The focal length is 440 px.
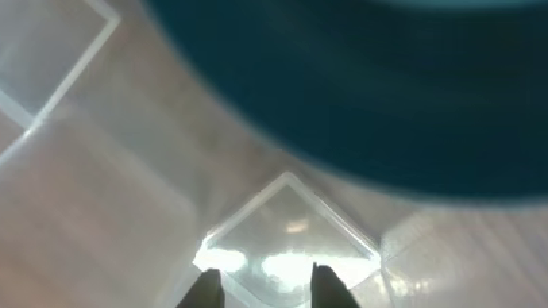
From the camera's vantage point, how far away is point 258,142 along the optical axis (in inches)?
8.15

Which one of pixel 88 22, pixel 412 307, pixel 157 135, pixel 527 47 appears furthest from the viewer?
pixel 412 307

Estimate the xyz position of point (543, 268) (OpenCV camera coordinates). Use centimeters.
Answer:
(13.5, 5.7, 22.7)

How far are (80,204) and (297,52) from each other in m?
0.153

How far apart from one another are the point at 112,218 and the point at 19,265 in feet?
0.256

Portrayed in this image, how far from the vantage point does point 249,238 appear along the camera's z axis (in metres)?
0.234

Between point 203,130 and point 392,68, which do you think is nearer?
point 392,68

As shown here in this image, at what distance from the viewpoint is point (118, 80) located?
200mm

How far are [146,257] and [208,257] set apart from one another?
0.122 feet

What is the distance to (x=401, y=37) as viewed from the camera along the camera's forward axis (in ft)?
0.518

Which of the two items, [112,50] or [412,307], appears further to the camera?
[412,307]

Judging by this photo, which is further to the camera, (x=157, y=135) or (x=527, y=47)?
(x=157, y=135)

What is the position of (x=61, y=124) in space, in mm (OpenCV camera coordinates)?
(-107, -15, 215)

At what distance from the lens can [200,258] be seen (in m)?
0.244

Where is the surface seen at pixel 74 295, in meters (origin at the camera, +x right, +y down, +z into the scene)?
(-0.123, 0.087, 0.270)

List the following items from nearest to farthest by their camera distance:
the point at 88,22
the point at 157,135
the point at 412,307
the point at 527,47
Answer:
1. the point at 527,47
2. the point at 88,22
3. the point at 157,135
4. the point at 412,307

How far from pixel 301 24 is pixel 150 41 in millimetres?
72

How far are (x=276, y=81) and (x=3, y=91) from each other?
0.144 meters

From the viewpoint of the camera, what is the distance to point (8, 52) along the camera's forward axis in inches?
7.82

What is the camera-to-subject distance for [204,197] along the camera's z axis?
22.5 centimetres

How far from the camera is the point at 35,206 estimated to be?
240 millimetres

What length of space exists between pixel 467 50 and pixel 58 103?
18.2cm

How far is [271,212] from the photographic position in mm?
225
